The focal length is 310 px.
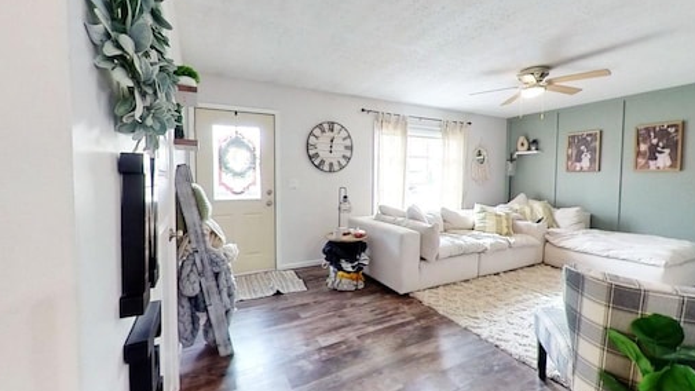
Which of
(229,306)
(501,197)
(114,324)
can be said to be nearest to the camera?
(114,324)

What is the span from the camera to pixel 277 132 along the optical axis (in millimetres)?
3687

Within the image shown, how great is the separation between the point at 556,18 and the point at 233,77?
3.00 meters

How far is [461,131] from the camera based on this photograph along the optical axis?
4.99m

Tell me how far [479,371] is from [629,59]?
3048 mm

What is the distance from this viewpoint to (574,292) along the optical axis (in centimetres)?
137

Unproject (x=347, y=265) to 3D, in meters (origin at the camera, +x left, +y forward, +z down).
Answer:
(0.01, 3.16, 0.71)

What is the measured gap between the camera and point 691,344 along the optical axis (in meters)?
1.15

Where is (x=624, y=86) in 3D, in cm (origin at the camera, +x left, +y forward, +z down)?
(-325, 365, -130)

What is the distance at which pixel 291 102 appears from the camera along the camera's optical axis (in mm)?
3742

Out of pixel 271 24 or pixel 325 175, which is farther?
pixel 325 175

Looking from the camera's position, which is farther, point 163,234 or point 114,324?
point 163,234

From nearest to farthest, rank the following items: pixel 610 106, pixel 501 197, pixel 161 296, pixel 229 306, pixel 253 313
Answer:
pixel 161 296, pixel 229 306, pixel 253 313, pixel 610 106, pixel 501 197

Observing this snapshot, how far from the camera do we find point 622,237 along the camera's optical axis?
3.87 metres

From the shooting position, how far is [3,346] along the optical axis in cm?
29

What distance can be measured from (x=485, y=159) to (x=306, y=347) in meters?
4.50

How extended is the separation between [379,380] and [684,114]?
15.4 ft

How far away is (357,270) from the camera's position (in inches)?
127

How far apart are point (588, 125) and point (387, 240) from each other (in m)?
3.67

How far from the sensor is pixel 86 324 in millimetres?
363

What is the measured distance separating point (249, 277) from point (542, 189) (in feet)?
15.6

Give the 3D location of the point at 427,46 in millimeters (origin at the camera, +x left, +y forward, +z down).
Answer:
(-657, 2515, -1243)
